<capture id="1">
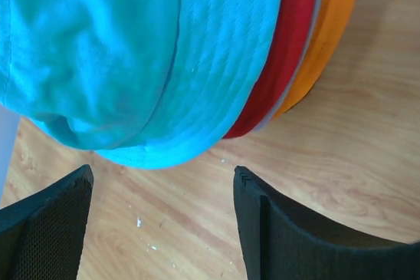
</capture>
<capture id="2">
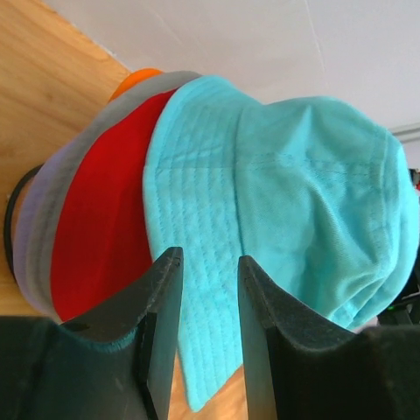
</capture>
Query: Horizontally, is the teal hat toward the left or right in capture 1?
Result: Left.
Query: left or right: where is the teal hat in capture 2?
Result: Right.
